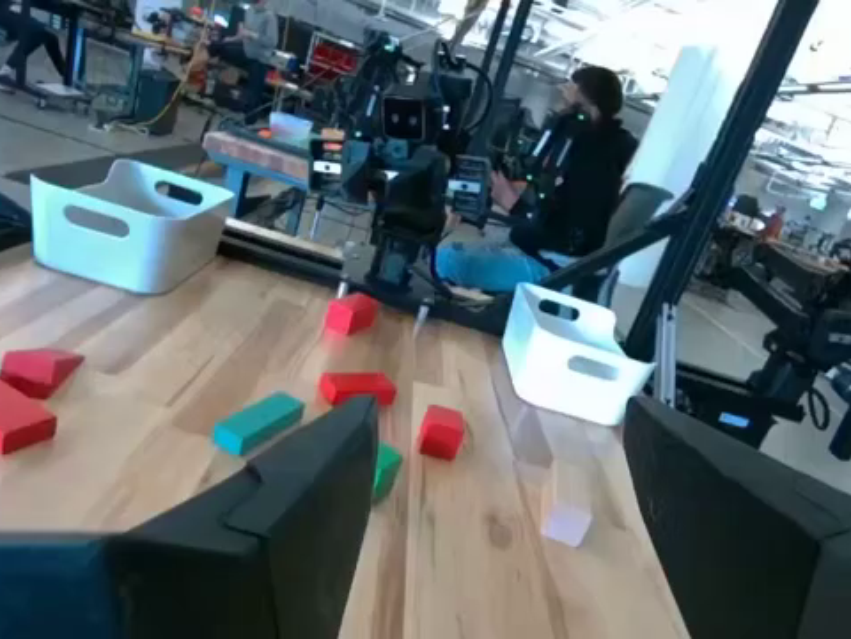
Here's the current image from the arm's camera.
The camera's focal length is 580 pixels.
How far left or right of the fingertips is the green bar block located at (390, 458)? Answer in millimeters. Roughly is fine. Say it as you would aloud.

fifty-seven millimetres left

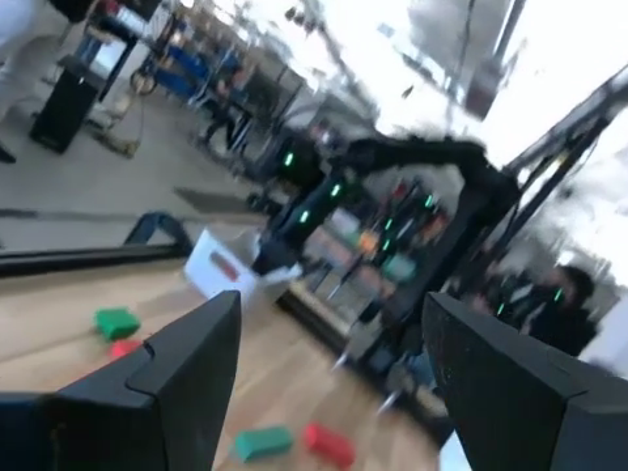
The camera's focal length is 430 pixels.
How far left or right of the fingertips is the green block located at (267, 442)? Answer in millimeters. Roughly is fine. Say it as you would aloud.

forty-five millimetres left

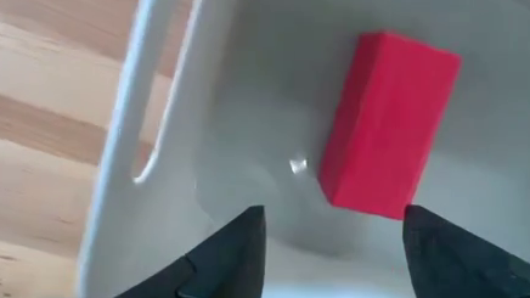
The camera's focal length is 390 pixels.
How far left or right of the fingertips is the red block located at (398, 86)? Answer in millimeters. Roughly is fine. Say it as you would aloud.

twenty-three millimetres right

